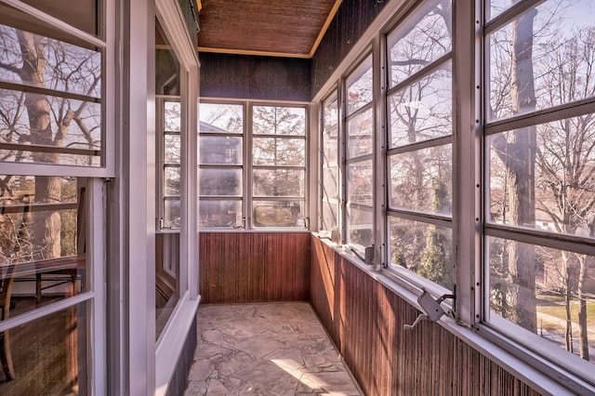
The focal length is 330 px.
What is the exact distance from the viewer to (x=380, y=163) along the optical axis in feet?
6.63

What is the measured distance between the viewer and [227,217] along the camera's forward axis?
13.1ft

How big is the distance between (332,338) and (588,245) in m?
2.42

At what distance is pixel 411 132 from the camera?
1742 millimetres

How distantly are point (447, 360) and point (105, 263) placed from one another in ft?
4.40

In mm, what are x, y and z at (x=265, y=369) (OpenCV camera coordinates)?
(-242, 1293, 2500)

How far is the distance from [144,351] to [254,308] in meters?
2.54

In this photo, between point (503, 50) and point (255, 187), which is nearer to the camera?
point (503, 50)

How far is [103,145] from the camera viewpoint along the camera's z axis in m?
1.13

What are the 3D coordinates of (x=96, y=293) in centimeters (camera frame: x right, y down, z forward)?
(-68, 32, 112)

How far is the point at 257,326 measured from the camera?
10.7 feet

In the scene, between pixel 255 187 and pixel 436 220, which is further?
pixel 255 187

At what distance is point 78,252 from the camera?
3.49ft

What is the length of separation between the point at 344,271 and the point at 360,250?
289 millimetres

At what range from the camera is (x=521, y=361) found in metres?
1.01

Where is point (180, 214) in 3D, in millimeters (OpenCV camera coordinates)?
(-903, 126, 2566)

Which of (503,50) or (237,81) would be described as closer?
(503,50)

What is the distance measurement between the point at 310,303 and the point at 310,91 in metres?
2.52

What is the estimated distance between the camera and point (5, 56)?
0.81 m

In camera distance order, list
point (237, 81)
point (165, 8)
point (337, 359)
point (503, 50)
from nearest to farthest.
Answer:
1. point (503, 50)
2. point (165, 8)
3. point (337, 359)
4. point (237, 81)

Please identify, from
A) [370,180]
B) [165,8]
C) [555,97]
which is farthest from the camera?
[370,180]

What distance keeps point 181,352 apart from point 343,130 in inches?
81.0

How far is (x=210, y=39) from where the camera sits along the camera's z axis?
11.4 ft
